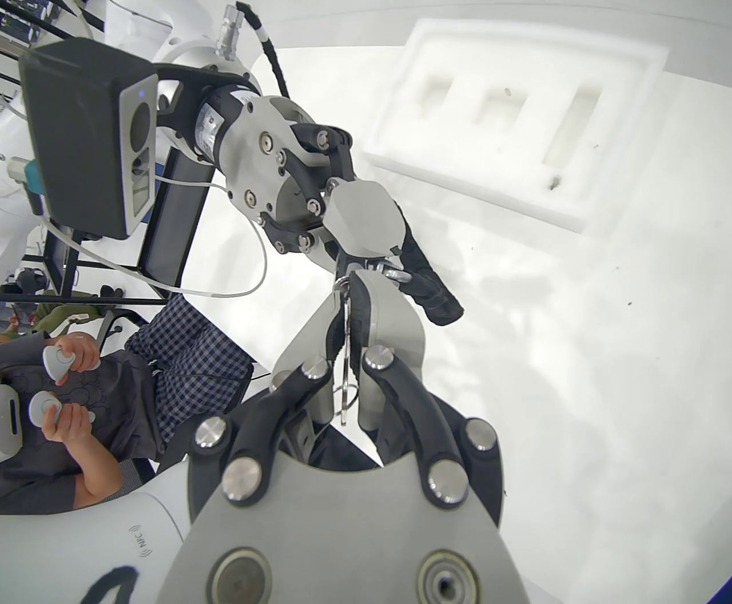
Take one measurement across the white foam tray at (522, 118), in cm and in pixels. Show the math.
Real span ≈ 20.9 cm
Edge pixels: (483, 199), (540, 24)
Apparent span = √((540 − 483)² + (199 − 24)²) = 184 px
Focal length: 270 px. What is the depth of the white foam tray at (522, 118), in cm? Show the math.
Depth = focal length × real span / apparent span = 270 × 20.9 / 184 = 30.7 cm
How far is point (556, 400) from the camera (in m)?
0.294
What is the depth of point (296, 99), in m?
0.518
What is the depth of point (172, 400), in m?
0.707
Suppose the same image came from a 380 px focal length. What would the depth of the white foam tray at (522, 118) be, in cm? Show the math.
Depth = focal length × real span / apparent span = 380 × 20.9 / 184 = 43.2 cm
